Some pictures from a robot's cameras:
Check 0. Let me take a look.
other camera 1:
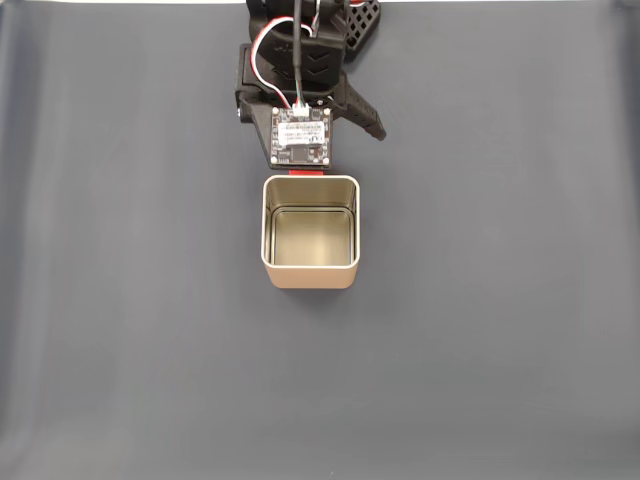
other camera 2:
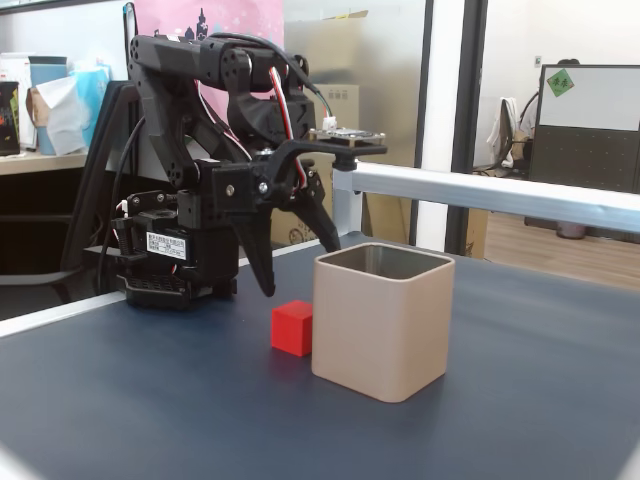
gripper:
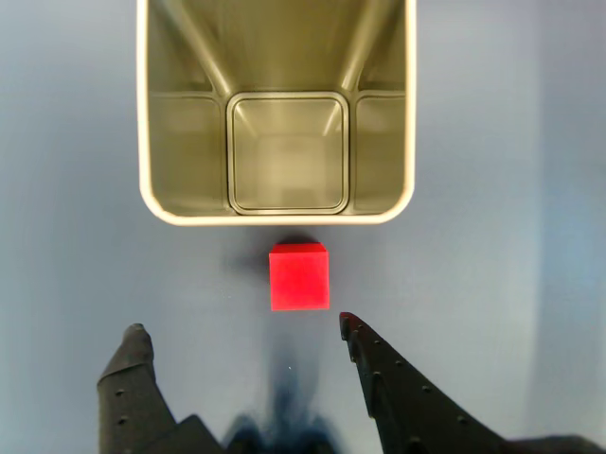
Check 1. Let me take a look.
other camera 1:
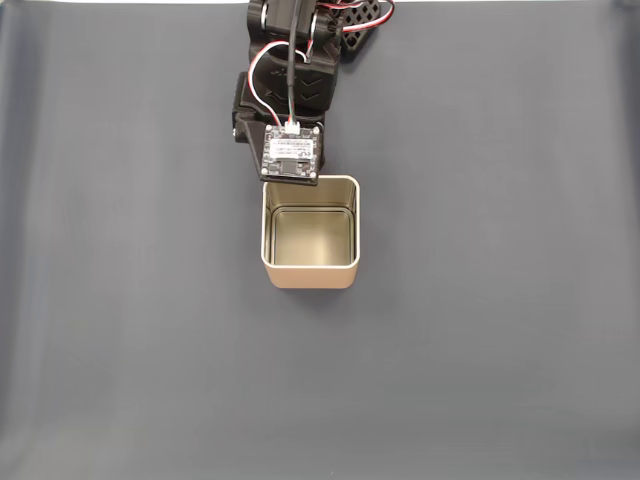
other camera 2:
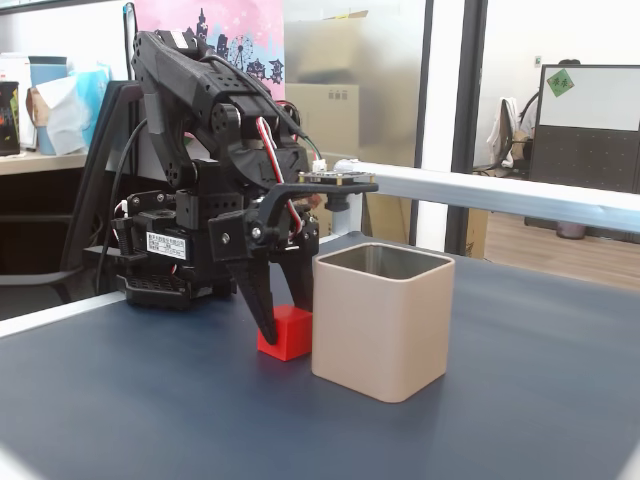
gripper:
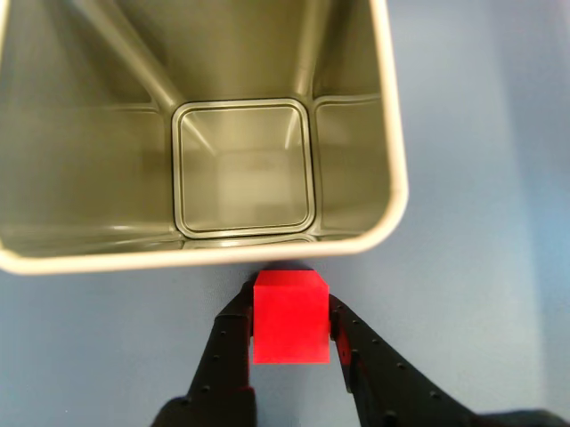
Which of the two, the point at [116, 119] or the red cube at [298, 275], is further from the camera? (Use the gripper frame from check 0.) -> The point at [116, 119] is further away.
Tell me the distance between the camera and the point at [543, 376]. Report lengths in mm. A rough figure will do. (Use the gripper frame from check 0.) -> About 185 millimeters from the camera.
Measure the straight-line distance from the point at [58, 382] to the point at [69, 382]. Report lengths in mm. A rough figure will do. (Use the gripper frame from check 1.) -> 7 millimeters or so.
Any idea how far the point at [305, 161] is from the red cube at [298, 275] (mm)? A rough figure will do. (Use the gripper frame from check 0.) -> Roughly 83 millimeters in a straight line.
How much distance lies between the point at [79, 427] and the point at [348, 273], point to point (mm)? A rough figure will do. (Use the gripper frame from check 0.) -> Estimated: 256 millimeters.
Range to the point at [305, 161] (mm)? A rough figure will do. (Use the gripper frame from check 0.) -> Roughly 170 millimeters.
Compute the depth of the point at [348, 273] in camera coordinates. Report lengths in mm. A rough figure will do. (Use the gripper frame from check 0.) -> Approximately 177 millimeters.
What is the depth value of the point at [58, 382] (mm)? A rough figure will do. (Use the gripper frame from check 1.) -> The depth is 144 millimeters.
